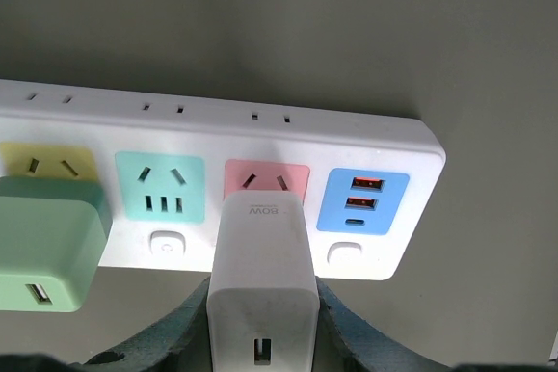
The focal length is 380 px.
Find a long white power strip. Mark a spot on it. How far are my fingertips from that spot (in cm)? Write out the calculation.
Where the fingertips would meet: at (265, 282), depth ≈ 14.9 cm
Long white power strip: at (372, 167), depth ≈ 14.8 cm
Ahead = object depth - fingertip depth = 14.8 - 14.9 = -0.1 cm
Right of the fingertips ≈ 4.2 cm
Down from the fingertips ≈ -4.5 cm
Distance = √(ahead² + right² + down²) = √((-0.1)² + 4.2² + (-4.5)²) = 6.2 cm
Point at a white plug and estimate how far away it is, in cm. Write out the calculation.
Pixel: (262, 306)
Opposite edges: (208, 297), (318, 297)
Apparent size = 318 - 208 = 110 px
True size ≈ 3.0 cm
Distance from the camera = focal length · true size / apparent size = 380 · 3.0 / 110 = 10.4 cm
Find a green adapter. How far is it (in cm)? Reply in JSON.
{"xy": [38, 232], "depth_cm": 13.0}
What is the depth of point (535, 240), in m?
0.225
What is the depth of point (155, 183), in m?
0.148
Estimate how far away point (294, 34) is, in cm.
14.3
